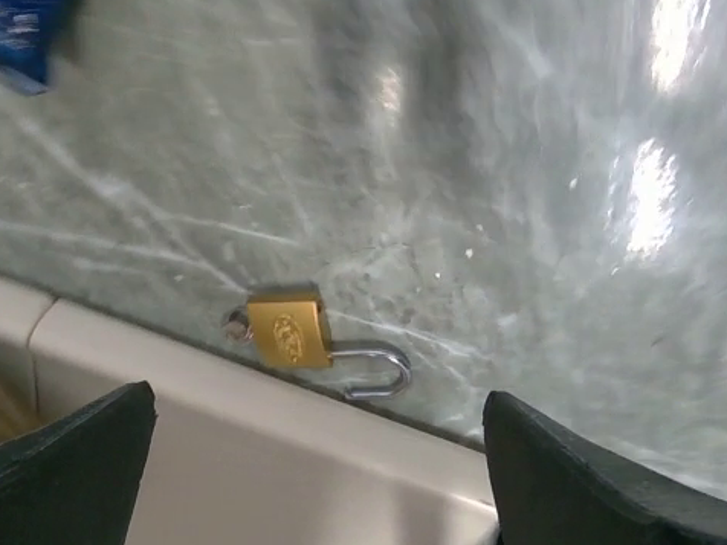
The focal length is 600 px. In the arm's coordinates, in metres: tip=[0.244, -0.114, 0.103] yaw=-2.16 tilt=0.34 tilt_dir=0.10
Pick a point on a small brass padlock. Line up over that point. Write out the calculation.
Small brass padlock: pixel (286, 324)
Where the gripper would land: (389, 228)
Gap right in the image ≈ -0.040 m
Gap up in the image ≈ -0.044 m
Image right, in the arm's axes = (cos(yaw), sin(yaw)) = (cos(-2.16), sin(-2.16)) = (-0.556, -0.831)
Image up, in the arm's axes = (-sin(yaw), cos(yaw)) = (0.831, -0.556)
Move = gap right × image right + gap up × image up = -0.040 × (-0.556, -0.831) + (-0.044) × (0.831, -0.556) = (-0.014, 0.058) m
Target = tip + move = (0.244, -0.114) + (-0.014, 0.058) = (0.230, -0.056) m
Length of the move = √((-0.014)² + 0.058²) = 0.060 m
Already lined up (within 0.02 m)? 0.060 ≥ 0.02, so no
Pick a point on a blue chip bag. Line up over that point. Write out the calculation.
Blue chip bag: pixel (6, 6)
Where the gripper would land: (389, 228)
Gap right in the image ≈ -0.120 m
Gap up in the image ≈ 0.076 m
Image right, in the arm's axes = (cos(yaw), sin(yaw)) = (cos(-2.16), sin(-2.16)) = (-0.556, -0.831)
Image up, in the arm's axes = (-sin(yaw), cos(yaw)) = (0.831, -0.556)
Move = gap right × image right + gap up × image up = -0.120 × (-0.556, -0.831) + 0.076 × (0.831, -0.556) = (0.130, 0.057) m
Target = tip + move = (0.244, -0.114) + (0.130, 0.057) = (0.374, -0.057) m
Length of the move = √(0.130² + 0.057²) = 0.142 m
Already lined up (within 0.02 m)? 0.142 ≥ 0.02, so no
